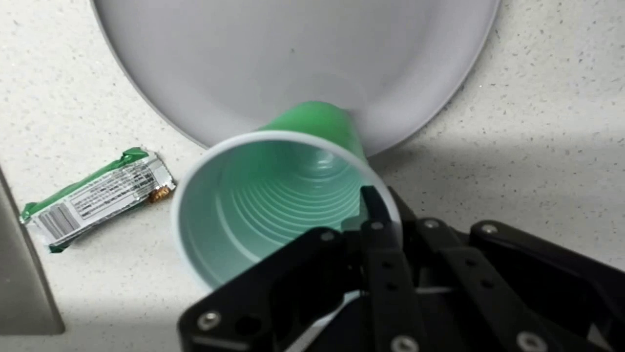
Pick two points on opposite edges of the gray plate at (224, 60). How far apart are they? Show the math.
Actual span ≈ 23.6 cm
Edges: (129, 77), (464, 77)
Span in the image = 464 − 129 = 335 px
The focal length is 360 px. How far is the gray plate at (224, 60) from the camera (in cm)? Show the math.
Distance from the camera = focal length × actual span / span in the image = 360 × 23.6 / 335 = 25.4 cm
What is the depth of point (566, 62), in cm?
25.2
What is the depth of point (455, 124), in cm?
27.3
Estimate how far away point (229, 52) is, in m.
0.256
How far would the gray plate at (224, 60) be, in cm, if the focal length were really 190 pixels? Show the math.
Distance from the camera = focal length × actual span / span in the image = 190 × 23.6 / 335 = 13.4 cm
